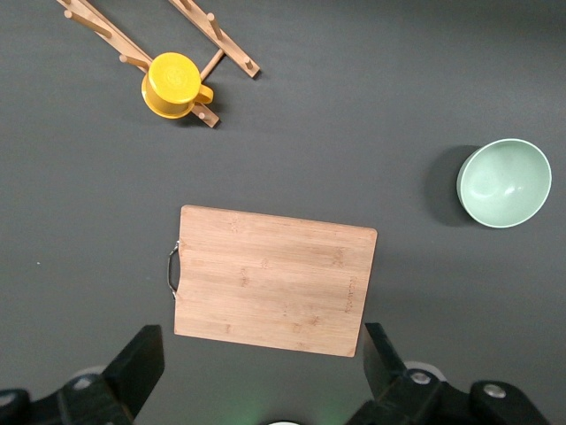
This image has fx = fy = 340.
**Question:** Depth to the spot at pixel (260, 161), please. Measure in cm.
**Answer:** The camera is 57 centimetres from the spot at pixel (260, 161).

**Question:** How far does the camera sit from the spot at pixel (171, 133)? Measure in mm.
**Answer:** 561 millimetres or so.

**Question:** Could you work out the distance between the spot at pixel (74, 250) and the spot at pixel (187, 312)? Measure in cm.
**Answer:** Approximately 23 centimetres.

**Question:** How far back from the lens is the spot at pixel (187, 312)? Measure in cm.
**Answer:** About 61 centimetres from the camera.

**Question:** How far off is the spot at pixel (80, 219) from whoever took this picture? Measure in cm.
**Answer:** Close to 59 centimetres.

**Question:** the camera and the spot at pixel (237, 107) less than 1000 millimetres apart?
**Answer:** yes

